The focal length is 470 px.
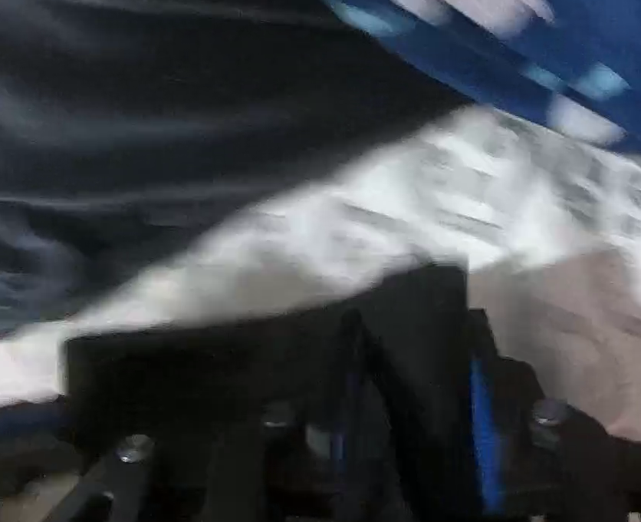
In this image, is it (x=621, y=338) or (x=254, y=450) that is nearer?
(x=254, y=450)

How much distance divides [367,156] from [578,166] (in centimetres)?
9.6

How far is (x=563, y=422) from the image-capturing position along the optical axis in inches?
2.99

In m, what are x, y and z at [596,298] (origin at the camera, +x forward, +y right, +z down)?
(0.176, 0.116, 0.018)

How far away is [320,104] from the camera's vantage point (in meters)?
0.191

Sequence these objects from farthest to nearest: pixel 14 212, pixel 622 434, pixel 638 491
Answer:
pixel 14 212 > pixel 622 434 > pixel 638 491

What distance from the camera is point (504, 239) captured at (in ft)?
0.641

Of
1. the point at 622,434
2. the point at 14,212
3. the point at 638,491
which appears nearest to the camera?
the point at 638,491

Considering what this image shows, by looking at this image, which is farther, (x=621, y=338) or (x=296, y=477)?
(x=621, y=338)

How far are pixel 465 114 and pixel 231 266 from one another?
138 mm

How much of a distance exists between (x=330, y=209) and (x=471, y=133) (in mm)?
76

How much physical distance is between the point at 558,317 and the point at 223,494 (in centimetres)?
16.0

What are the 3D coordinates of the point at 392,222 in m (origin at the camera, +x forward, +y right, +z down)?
(0.216, 0.033, -0.018)

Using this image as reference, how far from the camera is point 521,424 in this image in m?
0.081

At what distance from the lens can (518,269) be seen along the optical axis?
0.191 metres

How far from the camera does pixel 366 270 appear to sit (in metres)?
0.216

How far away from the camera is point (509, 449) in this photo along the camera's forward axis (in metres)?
0.075

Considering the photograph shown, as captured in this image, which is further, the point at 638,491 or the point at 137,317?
the point at 137,317

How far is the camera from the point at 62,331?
0.262 meters

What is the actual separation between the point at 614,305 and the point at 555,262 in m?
0.033

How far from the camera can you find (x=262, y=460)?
0.259 ft

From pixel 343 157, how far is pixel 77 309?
184 millimetres

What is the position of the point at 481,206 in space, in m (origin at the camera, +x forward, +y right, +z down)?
(0.200, 0.071, -0.024)
